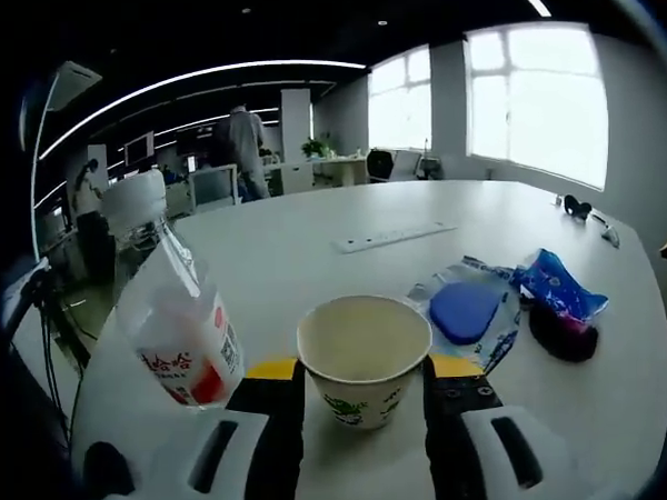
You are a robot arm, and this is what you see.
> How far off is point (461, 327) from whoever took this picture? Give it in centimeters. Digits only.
19.8
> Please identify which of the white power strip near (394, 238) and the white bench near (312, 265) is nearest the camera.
white bench
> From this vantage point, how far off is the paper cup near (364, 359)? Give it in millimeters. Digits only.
137
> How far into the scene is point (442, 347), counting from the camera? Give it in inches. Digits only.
7.3
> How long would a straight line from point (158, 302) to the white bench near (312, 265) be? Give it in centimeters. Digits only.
29.4
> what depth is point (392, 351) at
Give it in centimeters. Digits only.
12.8
